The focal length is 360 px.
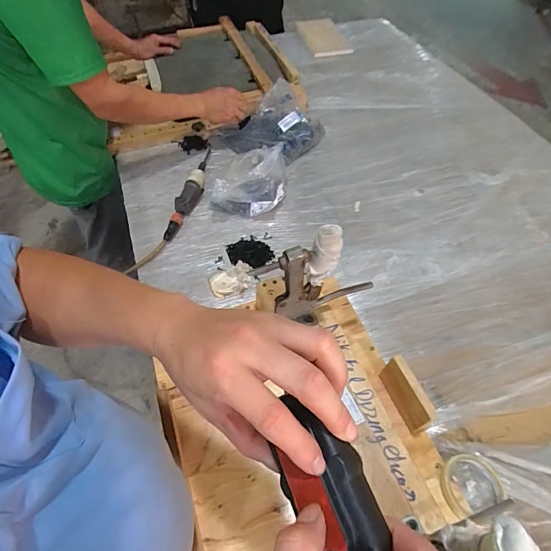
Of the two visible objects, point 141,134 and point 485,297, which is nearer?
point 485,297

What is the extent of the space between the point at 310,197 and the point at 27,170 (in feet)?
2.42

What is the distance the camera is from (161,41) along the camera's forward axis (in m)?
1.16

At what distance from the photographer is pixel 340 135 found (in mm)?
1075

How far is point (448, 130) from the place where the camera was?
110.9cm

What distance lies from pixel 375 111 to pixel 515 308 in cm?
73.0

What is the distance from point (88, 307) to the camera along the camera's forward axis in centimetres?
31.3

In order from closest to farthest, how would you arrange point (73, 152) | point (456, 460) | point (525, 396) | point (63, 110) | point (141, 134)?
1. point (456, 460)
2. point (525, 396)
3. point (63, 110)
4. point (73, 152)
5. point (141, 134)

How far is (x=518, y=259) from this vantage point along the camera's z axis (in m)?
0.83

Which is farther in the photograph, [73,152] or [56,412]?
[73,152]

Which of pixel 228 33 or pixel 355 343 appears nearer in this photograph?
pixel 355 343

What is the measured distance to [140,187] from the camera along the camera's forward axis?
0.96 metres

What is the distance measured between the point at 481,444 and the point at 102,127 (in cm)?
99.7

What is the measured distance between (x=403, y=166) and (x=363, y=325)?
1.701 ft

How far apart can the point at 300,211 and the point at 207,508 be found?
0.64 meters

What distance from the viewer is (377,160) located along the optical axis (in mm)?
1015

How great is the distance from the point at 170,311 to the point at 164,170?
79.3cm

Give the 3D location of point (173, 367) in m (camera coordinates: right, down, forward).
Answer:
(-0.072, 0.063, 0.251)

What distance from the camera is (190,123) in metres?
1.02

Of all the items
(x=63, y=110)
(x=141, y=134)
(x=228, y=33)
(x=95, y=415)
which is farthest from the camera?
(x=228, y=33)

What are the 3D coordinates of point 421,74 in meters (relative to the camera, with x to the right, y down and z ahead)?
(0.497, -0.697, 1.273)

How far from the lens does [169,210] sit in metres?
0.90

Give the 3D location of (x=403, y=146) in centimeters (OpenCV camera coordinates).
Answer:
(35.9, -37.1, 105.2)
